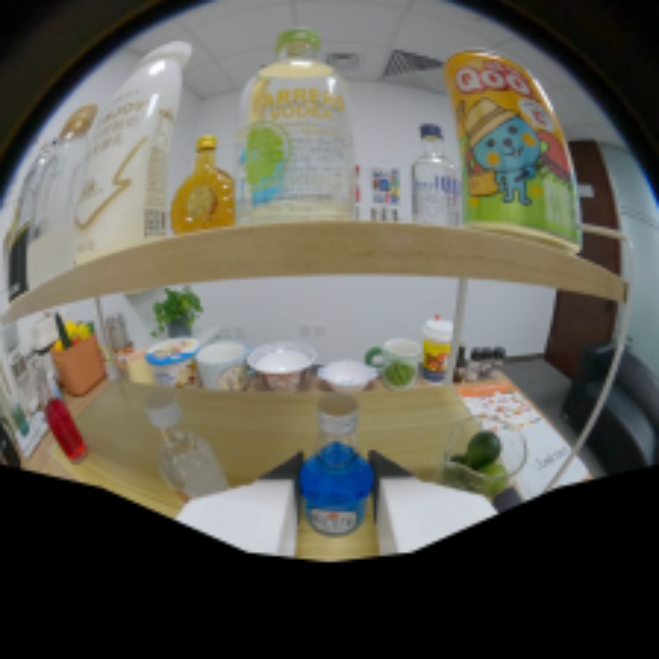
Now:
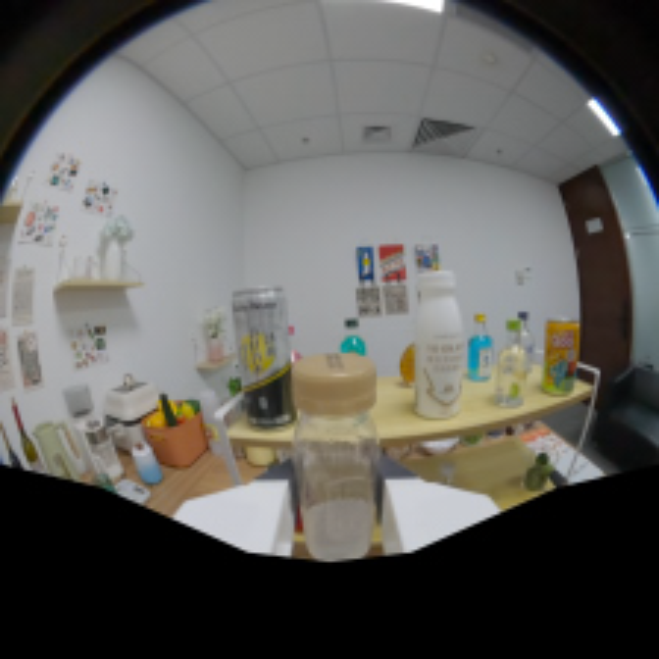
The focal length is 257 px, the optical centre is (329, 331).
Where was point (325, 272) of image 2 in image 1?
hidden
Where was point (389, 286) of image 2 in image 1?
hidden
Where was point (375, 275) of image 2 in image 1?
hidden
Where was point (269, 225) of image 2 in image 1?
[217, 147]
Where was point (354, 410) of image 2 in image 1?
moved
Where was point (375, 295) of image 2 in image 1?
hidden
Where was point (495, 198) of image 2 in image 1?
hidden
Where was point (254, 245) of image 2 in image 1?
hidden
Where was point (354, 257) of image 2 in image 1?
hidden
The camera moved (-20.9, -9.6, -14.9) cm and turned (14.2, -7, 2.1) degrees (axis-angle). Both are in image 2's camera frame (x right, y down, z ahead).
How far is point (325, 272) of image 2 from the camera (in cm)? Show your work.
Same point in image 1: hidden, so can't triangulate
Depth ≈ 205.9 cm
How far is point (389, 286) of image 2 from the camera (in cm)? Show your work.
Same point in image 1: hidden, so can't triangulate
Depth ≈ 201.9 cm
